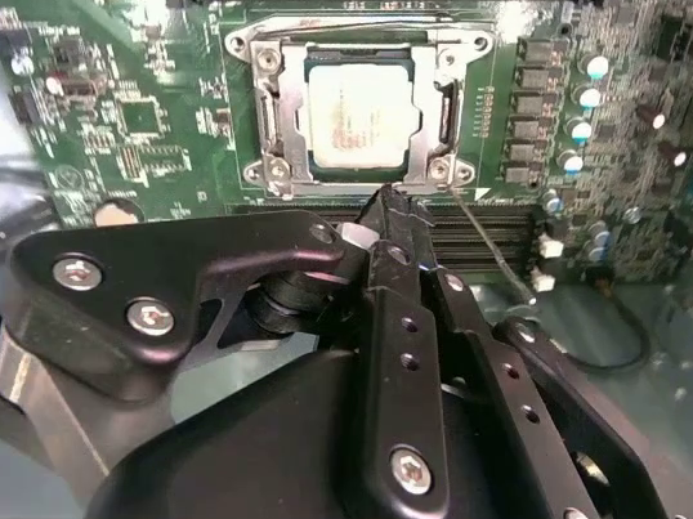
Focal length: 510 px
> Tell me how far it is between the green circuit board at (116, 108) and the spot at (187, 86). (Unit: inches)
Roughly 1.3 in.
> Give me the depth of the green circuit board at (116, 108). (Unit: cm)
The depth is 21.3 cm.
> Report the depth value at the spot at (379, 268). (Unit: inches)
It's roughly 4.4 in from the lens.
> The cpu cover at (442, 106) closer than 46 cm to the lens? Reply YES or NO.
YES
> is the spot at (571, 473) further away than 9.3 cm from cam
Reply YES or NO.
NO
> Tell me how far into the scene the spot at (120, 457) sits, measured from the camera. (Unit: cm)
6.3 cm.
